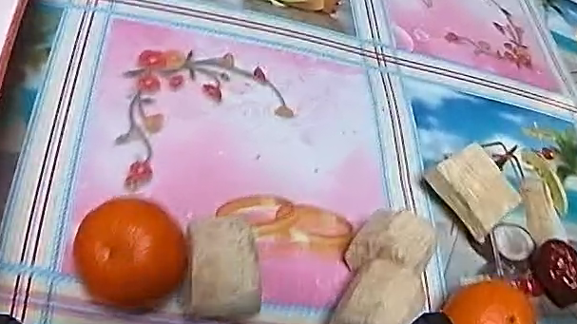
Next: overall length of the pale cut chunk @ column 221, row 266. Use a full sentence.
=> In real life, the pale cut chunk @ column 221, row 266 is about 3.2 cm long.
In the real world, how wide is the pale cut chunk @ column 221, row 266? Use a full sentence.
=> The true width of the pale cut chunk @ column 221, row 266 is 2.1 cm.
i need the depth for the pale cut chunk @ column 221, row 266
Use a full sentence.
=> The distance between the camera and the pale cut chunk @ column 221, row 266 comes out to 17.0 cm.
